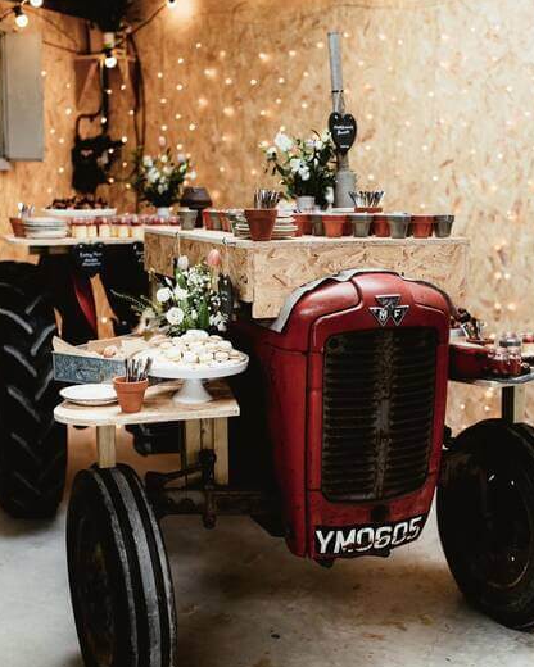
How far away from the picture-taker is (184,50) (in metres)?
6.41

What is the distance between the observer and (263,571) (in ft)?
12.9

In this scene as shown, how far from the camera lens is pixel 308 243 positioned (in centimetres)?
322

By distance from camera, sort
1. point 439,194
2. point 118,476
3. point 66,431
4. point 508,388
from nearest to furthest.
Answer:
point 118,476
point 508,388
point 66,431
point 439,194

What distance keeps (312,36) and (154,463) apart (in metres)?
2.80

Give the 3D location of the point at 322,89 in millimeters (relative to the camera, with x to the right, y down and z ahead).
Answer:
(350, -1532, 5819)

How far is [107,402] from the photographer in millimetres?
2962

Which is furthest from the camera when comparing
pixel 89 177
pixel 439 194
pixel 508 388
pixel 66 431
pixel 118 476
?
pixel 89 177

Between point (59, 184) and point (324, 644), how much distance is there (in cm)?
406

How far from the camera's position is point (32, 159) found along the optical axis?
228 inches

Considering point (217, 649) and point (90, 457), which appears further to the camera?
point (90, 457)

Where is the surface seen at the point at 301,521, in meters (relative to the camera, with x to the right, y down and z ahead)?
(0.11, 0.62, 3.06)

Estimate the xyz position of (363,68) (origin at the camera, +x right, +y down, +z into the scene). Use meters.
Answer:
(0.59, -1.61, 5.63)

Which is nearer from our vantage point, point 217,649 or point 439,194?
point 217,649

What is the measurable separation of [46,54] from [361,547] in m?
4.34

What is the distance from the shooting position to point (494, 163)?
5291mm

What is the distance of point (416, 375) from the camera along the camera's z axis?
309 centimetres

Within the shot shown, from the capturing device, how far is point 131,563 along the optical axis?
2.71 metres

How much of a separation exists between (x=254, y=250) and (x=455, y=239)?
2.61 ft

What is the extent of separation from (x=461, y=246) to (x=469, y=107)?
2.15 meters

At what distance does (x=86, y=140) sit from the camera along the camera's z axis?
21.2ft

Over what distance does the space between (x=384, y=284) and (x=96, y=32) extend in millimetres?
4270

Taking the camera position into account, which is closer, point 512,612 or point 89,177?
point 512,612
